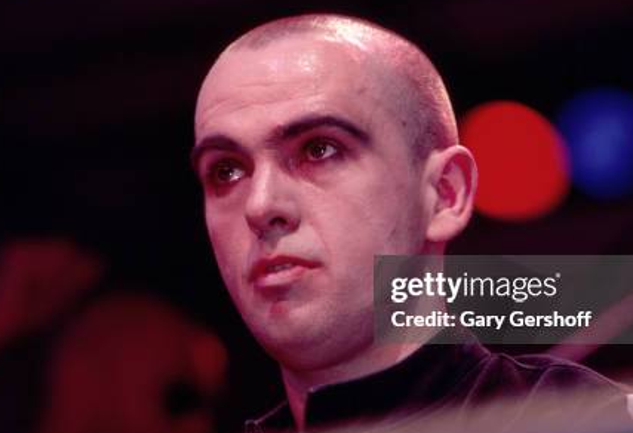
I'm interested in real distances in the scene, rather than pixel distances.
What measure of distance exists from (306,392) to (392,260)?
0.80 feet

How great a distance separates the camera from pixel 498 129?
5437 millimetres

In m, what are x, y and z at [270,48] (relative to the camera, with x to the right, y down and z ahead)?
(-0.07, -0.26, 3.33)

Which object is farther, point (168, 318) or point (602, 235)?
point (168, 318)

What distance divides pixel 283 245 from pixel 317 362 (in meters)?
0.18

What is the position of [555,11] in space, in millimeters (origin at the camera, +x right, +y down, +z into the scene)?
(662, -570, 5913)

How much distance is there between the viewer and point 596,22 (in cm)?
574

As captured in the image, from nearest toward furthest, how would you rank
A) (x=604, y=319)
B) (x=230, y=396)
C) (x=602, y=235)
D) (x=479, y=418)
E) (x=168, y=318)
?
(x=479, y=418), (x=604, y=319), (x=230, y=396), (x=602, y=235), (x=168, y=318)

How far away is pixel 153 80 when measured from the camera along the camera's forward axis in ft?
20.7

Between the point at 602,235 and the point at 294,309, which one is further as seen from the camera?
the point at 602,235

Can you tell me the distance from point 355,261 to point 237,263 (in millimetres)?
180

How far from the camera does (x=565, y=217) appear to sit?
5.54m

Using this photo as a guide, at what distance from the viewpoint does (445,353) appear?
3145 mm

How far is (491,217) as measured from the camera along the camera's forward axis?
5.54 metres

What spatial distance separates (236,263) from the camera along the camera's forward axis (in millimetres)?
3261

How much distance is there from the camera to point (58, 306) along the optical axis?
660cm

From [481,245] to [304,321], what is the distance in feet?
7.53

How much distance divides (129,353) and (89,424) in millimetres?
393

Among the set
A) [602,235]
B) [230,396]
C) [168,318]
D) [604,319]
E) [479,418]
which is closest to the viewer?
[479,418]

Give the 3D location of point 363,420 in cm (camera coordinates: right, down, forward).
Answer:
(7, 29, 306)

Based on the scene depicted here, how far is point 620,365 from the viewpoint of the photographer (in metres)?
3.73

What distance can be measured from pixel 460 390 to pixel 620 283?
576 mm

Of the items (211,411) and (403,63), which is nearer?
(403,63)
